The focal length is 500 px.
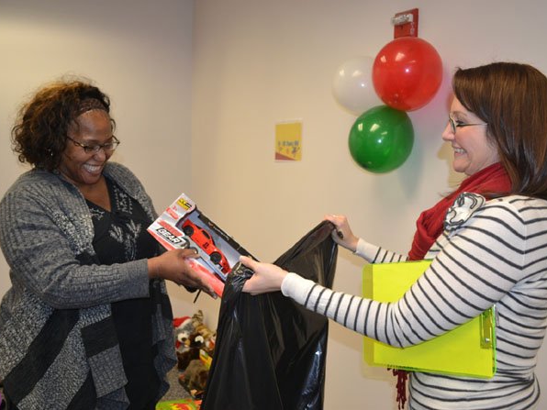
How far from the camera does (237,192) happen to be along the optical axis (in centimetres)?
343

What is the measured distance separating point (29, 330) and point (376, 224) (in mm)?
1537

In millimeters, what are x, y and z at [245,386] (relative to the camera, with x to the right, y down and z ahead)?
(-67, 435, 1196)

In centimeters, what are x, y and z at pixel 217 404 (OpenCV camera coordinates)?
(-13, 47, 118)

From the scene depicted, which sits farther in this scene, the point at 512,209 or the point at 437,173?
the point at 437,173

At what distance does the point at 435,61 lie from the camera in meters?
1.87

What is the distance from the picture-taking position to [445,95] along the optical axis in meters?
2.04

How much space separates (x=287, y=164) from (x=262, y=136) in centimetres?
34

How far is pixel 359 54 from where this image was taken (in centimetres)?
240

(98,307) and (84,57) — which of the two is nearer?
(98,307)

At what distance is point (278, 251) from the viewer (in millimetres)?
3036

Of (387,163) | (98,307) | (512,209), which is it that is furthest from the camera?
(387,163)

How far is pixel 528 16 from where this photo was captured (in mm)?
1774

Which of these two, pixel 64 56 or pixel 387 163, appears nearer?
pixel 387 163

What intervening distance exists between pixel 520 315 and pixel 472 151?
0.38 m

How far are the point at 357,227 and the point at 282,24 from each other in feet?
4.28

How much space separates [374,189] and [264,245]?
101 centimetres

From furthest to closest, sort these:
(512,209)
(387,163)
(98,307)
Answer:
1. (387,163)
2. (98,307)
3. (512,209)

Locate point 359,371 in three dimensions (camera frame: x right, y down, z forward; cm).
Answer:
(42, 82, 247)

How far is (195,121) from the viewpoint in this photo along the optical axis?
3989mm

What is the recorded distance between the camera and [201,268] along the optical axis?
4.77 feet

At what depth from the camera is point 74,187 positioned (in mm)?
1516

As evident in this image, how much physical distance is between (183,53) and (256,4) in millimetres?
1022
